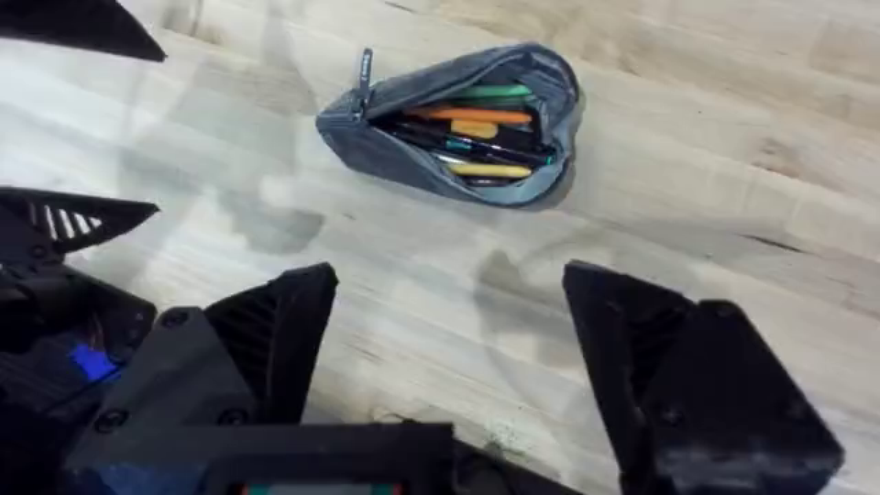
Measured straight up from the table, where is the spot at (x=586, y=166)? 0.0 inches.
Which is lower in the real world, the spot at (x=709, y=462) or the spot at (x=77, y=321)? The spot at (x=77, y=321).
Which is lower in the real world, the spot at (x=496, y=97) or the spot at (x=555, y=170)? The spot at (x=496, y=97).
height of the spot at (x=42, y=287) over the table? 2.2 inches.
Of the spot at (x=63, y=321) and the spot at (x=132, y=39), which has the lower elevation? The spot at (x=63, y=321).
